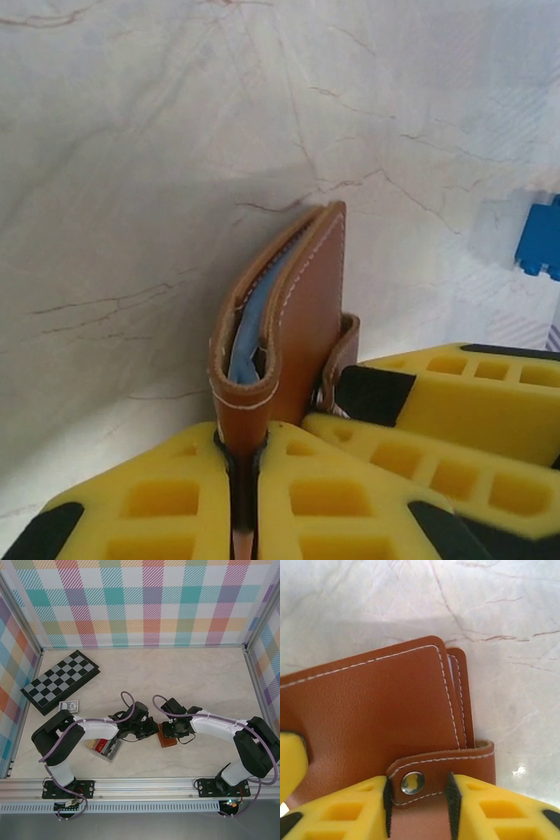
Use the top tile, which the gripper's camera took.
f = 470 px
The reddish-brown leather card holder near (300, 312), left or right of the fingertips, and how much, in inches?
Right: 0.5 in
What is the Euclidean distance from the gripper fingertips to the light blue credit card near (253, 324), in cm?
2.6 cm
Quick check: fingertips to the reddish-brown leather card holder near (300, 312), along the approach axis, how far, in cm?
2.1 cm
